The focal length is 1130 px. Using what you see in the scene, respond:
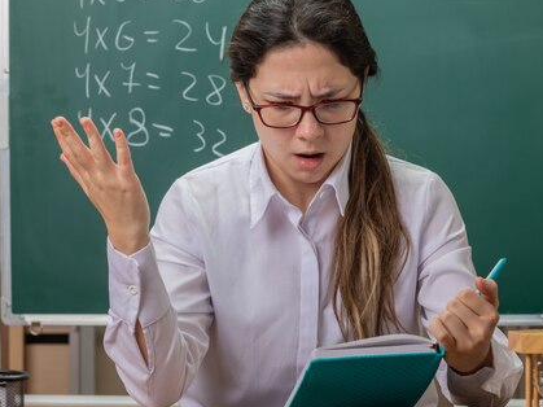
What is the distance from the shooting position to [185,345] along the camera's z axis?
172cm

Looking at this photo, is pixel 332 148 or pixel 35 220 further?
pixel 35 220

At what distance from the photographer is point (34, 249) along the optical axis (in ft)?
8.40

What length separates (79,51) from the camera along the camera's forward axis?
2552 millimetres

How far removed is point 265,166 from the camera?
74.5 inches

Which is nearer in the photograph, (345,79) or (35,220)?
(345,79)

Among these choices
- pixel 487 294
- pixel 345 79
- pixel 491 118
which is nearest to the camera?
pixel 487 294

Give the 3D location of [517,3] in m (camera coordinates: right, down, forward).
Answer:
(0.55, -0.45, 2.54)

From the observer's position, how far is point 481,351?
160 centimetres

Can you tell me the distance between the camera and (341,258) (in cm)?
185

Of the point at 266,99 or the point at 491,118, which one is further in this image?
the point at 491,118

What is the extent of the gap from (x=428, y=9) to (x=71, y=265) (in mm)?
994

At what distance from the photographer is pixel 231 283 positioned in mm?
1901

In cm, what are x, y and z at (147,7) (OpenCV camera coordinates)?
(-28, -45, 254)

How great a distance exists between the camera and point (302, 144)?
1.73 m

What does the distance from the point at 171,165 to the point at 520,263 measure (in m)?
0.81

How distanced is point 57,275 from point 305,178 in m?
0.97

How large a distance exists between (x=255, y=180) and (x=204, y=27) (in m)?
0.74

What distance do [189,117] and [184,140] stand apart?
0.18ft

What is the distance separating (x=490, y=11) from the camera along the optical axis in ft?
8.33

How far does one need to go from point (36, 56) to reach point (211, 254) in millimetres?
880

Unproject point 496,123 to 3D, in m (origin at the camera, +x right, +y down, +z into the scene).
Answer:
(0.51, -0.18, 2.54)

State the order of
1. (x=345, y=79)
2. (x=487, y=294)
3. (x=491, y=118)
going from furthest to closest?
(x=491, y=118) → (x=345, y=79) → (x=487, y=294)
